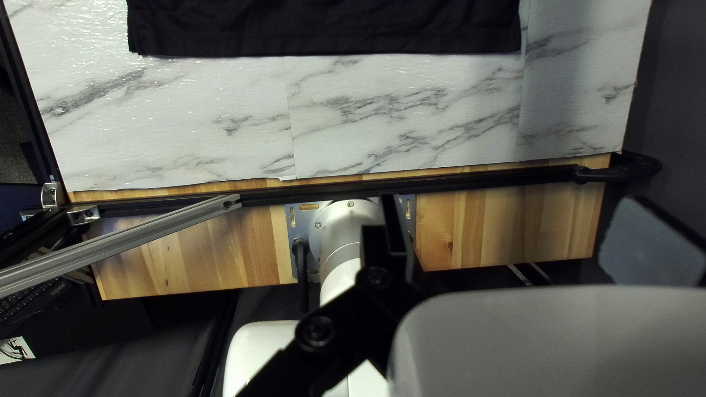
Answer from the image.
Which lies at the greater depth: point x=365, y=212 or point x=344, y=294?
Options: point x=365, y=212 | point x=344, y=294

point x=365, y=212

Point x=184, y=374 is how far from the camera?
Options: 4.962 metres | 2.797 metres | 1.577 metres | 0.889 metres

0.889 metres

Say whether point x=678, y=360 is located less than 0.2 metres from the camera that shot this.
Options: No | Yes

Yes

